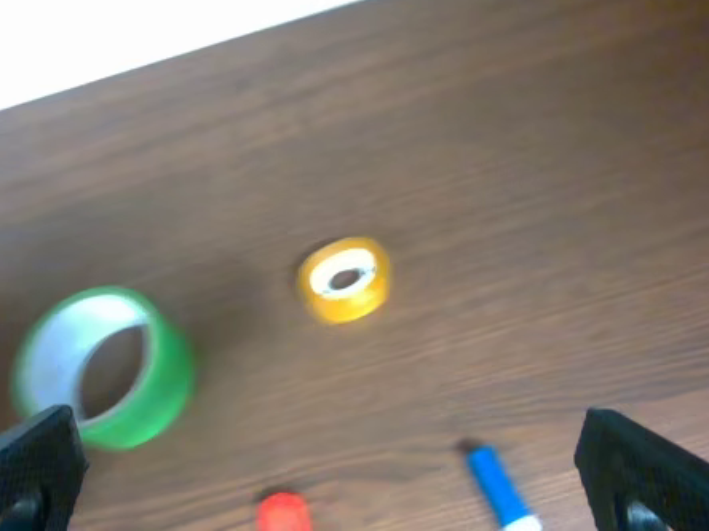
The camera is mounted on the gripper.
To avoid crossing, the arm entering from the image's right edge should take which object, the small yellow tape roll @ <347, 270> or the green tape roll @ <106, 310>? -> The small yellow tape roll
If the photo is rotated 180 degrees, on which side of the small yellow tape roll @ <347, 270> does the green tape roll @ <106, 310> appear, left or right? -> Right
